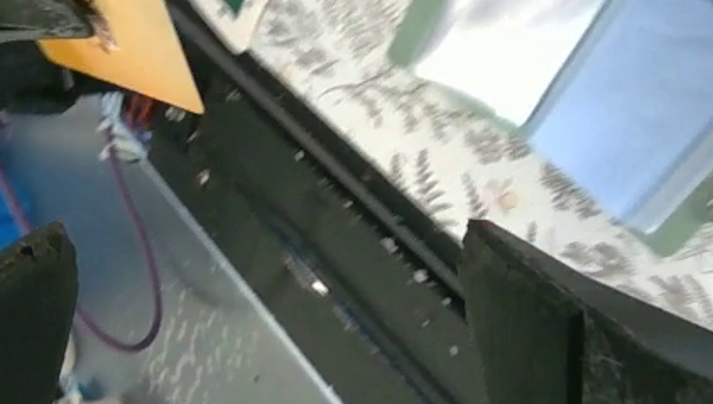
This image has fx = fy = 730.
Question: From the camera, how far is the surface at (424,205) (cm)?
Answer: approximately 41.0 centimetres

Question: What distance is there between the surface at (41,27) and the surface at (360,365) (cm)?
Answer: approximately 33.6 centimetres

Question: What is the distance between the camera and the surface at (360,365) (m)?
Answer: approximately 0.467 metres

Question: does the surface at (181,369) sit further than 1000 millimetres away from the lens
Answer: no

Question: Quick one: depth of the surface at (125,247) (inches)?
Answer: approximately 26.4 inches

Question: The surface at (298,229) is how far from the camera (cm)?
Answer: approximately 49.1 centimetres

